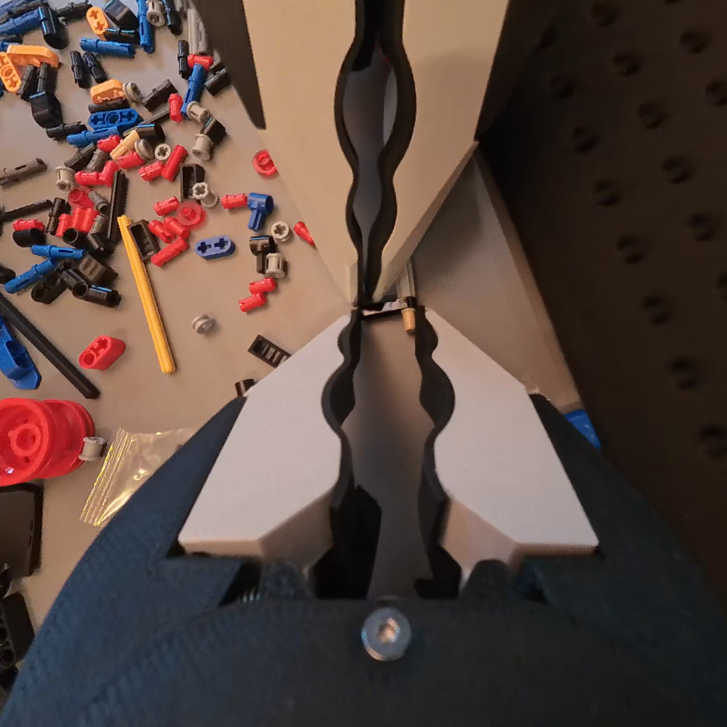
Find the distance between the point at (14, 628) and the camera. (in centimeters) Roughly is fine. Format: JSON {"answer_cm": 16}
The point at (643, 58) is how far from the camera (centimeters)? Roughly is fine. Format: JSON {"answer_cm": 13}
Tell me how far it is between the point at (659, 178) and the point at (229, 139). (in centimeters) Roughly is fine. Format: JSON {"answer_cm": 17}
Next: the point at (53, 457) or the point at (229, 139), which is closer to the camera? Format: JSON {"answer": "point at (53, 457)"}
